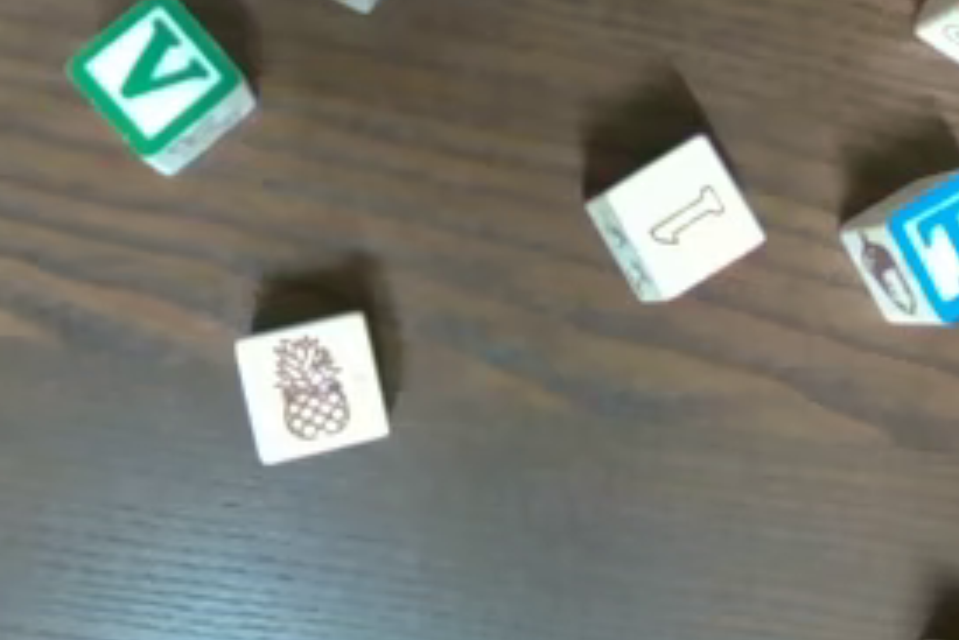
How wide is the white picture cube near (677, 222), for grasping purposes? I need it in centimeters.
3.4cm
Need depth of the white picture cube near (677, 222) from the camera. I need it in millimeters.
274mm
